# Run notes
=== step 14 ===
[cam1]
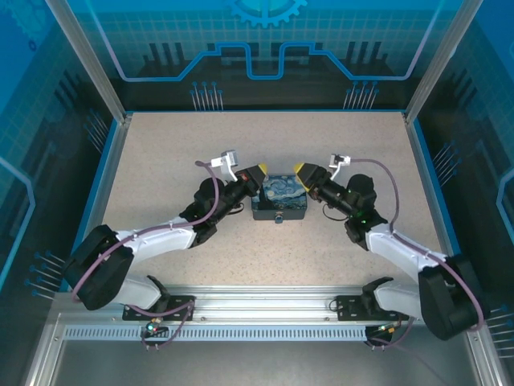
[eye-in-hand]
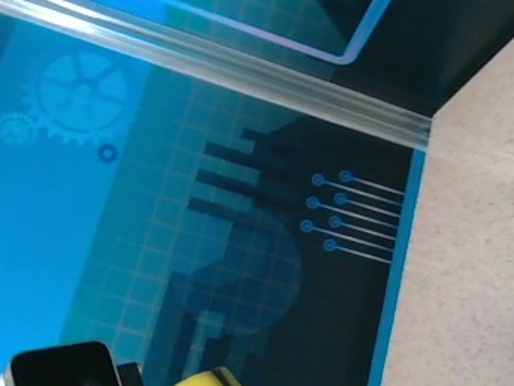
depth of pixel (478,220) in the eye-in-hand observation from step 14 59.0 cm or so.
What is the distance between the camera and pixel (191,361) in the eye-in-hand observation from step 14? Estimated at 77.0 cm.
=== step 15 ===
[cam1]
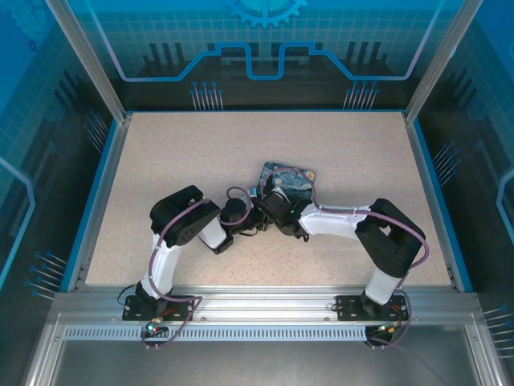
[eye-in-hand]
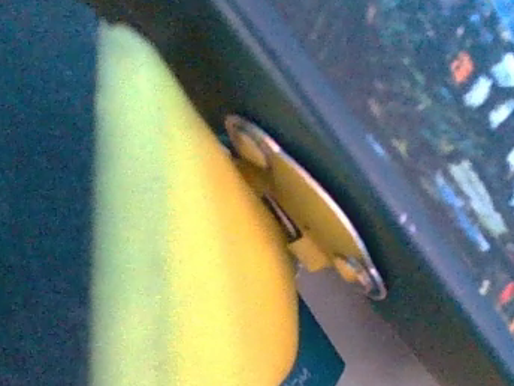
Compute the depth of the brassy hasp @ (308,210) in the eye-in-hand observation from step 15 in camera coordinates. It's roughly 5.9 cm from the lens.
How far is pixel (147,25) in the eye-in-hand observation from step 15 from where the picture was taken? Maybe 6.5 cm.
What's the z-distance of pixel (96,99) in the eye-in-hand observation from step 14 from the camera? Around 86.0 cm.
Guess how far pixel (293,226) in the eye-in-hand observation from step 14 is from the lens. Looks like 84.6 cm.
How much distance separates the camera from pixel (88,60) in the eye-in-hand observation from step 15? The camera is 4.0 cm from pixel (88,60) in the eye-in-hand observation from step 15.
